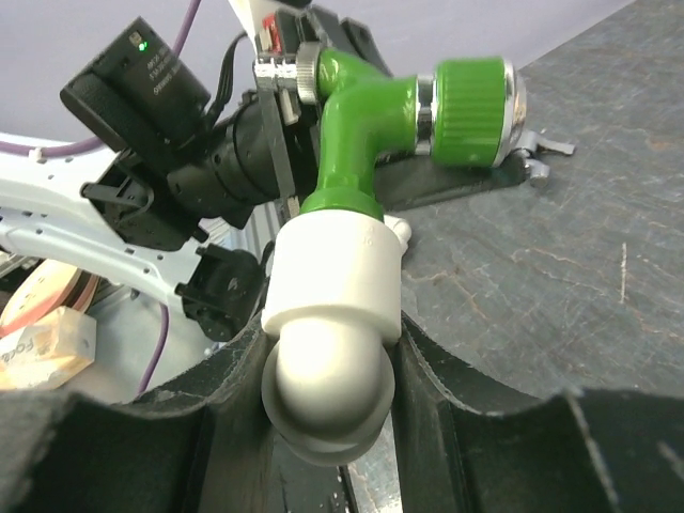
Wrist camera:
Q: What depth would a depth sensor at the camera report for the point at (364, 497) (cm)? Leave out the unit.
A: 36.9
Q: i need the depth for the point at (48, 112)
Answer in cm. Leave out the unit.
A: 57.0
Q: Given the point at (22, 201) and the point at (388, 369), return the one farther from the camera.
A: point at (22, 201)
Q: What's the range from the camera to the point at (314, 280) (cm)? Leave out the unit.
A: 10.3
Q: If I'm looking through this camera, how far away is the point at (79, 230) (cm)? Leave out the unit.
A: 40.2
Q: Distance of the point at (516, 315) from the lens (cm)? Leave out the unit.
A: 40.5
